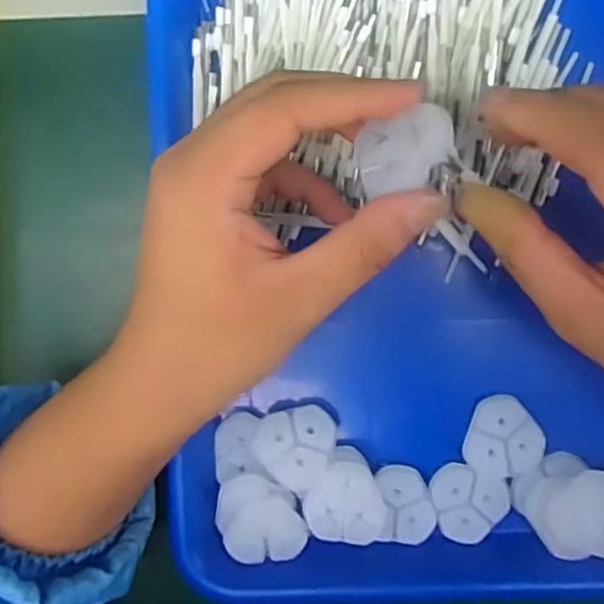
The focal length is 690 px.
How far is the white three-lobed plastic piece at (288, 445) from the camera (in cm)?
31.8
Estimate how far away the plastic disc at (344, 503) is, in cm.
31.8
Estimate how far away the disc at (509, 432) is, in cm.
31.9
